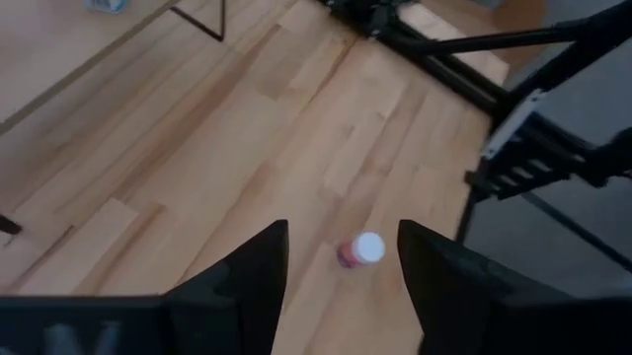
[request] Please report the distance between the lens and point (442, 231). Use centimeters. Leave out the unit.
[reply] 54.9
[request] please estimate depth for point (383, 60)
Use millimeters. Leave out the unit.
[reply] 657
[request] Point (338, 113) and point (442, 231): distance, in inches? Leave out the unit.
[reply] 10.8
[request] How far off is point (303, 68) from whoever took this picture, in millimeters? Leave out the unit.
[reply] 589
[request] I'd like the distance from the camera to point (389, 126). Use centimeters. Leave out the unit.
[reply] 59.8
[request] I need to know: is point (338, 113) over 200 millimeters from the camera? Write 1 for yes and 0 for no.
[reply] 1
